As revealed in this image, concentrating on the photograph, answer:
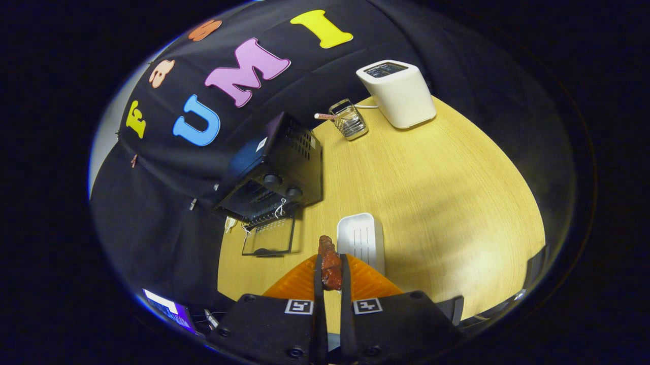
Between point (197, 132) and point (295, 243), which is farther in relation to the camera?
point (197, 132)

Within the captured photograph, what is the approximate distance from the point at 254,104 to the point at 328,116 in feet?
1.635

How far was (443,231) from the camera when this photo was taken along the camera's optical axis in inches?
8.36

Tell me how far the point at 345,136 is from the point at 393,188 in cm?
25.6

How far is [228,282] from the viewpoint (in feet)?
1.707

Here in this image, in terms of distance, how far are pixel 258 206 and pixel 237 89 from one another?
25.25 inches

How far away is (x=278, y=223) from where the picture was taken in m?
0.490

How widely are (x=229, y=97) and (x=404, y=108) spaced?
78.4cm

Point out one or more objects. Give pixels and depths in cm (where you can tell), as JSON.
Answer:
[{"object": "white tray", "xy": [362, 239], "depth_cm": 26.4}, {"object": "food", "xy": [331, 263]}, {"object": "pink-tipped stick", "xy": [325, 116], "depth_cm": 39.9}, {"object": "clear square glass holder", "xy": [349, 119]}, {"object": "wooden table", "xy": [431, 192], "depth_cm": 26.2}, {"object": "black toaster oven", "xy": [274, 172], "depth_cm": 31.5}]

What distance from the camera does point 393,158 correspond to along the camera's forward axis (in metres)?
0.361

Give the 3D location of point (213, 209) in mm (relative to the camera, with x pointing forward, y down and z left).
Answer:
(441, 74, 377)

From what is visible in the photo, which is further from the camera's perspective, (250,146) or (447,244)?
(250,146)

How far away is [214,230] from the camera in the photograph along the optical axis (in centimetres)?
101.9

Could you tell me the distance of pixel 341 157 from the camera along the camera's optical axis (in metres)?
0.481

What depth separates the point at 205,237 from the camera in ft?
3.090

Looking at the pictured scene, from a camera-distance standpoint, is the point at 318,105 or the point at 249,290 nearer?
the point at 249,290

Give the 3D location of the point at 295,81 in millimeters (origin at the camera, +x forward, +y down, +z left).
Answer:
(578, -547, 153)

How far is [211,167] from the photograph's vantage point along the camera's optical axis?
0.869 metres
